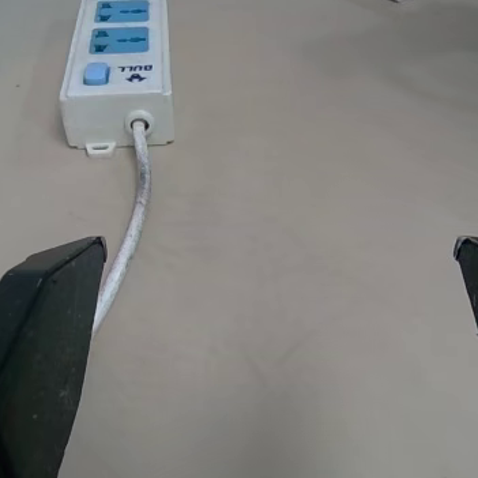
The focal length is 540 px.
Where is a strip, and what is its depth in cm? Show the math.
Location: (119, 37)
Edge pixels: (67, 67), (169, 61)
Apparent span = sqrt((169 - 67)^2 + (67 - 61)^2) = 102 px
Physical span ≈ 5.2 cm
Distance = focal length * physical span / apparent span = 540 * 5.2 / 102 = 27.5 cm
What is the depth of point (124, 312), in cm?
20.4
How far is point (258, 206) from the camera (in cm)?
24.9
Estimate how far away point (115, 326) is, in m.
0.200
